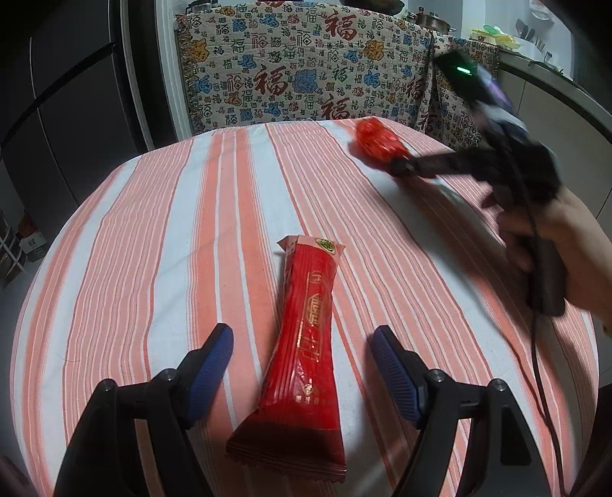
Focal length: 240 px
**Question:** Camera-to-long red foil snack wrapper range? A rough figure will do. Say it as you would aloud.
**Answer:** nine centimetres

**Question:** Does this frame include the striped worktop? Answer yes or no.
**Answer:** yes

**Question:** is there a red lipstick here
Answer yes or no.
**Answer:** no

